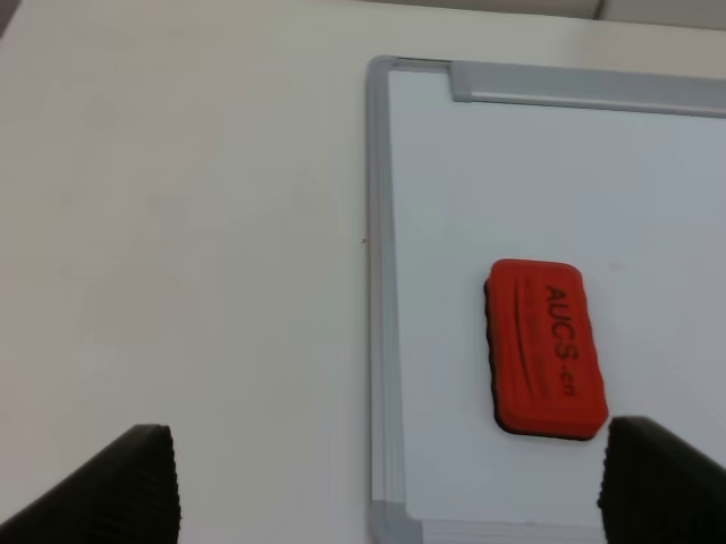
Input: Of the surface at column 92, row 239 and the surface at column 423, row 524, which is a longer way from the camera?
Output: the surface at column 92, row 239
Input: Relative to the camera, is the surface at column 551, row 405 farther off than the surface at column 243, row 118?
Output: no
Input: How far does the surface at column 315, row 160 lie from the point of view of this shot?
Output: 499 mm
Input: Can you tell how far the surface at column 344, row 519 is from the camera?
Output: 338 mm
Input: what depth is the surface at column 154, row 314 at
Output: 404 mm
